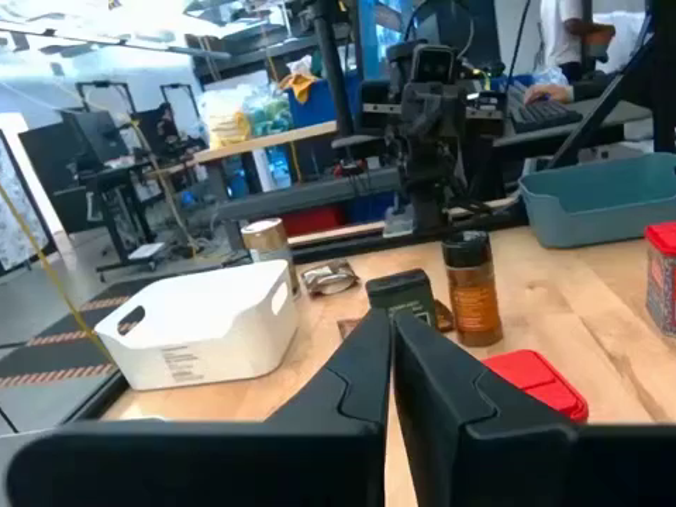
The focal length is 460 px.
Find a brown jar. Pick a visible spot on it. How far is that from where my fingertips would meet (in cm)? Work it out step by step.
Where the fingertips would meet: at (390, 337), depth ≈ 11.0 cm
Brown jar: at (465, 247), depth ≈ 40.9 cm
Ahead = object depth - fingertip depth = 40.9 - 11.0 = 29.9 cm
Right of the fingertips ≈ 9.4 cm
Down from the fingertips ≈ -2.9 cm
Straight-line distance = sqrt(ahead^2 + right^2 + down^2) = sqrt(29.9^2 + 9.4^2 + (-2.9)^2) = 31.5 cm
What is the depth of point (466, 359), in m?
0.08
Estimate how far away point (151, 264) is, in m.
4.27
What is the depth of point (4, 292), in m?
4.64
